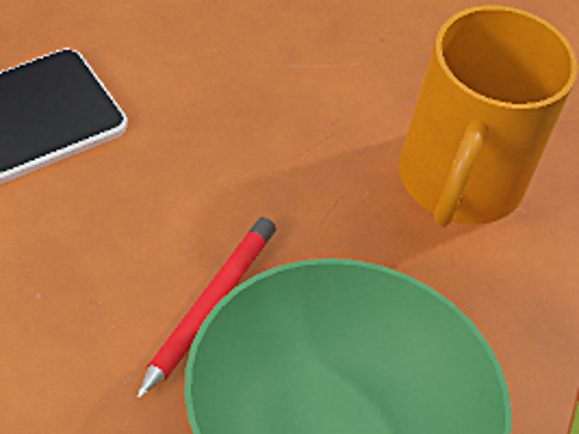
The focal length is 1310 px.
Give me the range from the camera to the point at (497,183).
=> 71.0 centimetres
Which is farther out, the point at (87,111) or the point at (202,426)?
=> the point at (87,111)
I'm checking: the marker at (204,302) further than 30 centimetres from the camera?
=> yes
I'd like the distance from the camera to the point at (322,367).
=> 66.2 centimetres
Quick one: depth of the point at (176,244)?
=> 70.2 centimetres
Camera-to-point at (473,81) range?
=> 74.8 centimetres
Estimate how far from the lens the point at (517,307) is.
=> 70.6 centimetres
